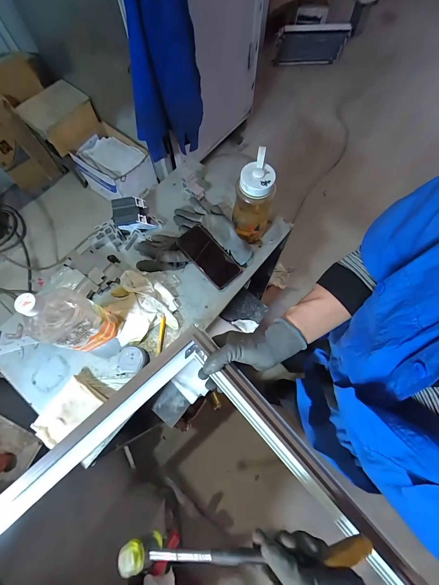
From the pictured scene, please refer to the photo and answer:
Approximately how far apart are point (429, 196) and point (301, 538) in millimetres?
472

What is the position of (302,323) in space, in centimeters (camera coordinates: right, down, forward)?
(14.3, 5.3, 43.8)

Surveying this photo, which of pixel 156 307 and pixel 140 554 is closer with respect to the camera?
pixel 140 554

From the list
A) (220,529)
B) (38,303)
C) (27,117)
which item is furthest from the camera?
(27,117)

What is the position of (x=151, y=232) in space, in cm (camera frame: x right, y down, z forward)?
(-17.6, -15.5, 65.6)

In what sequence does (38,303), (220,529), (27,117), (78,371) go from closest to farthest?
(38,303)
(78,371)
(220,529)
(27,117)

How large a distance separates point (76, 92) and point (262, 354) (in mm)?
1973

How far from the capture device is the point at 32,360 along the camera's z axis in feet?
1.83

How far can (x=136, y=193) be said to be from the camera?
1.74 meters

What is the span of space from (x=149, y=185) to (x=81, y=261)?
134.7cm

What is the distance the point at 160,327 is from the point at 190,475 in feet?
3.67

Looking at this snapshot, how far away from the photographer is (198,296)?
59.6 centimetres

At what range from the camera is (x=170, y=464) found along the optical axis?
1293 millimetres

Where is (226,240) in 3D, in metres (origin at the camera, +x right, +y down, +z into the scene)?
(0.016, -0.127, 0.613)

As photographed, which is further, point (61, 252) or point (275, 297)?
point (61, 252)

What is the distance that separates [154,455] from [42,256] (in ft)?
4.71

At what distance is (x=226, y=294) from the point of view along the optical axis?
59.9cm

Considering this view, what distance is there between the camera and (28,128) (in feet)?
5.21

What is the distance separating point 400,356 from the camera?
10.81 inches

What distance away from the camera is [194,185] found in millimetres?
683

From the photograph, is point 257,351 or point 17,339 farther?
point 17,339

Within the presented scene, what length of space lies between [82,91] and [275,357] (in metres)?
1.99

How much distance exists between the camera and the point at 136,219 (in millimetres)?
629
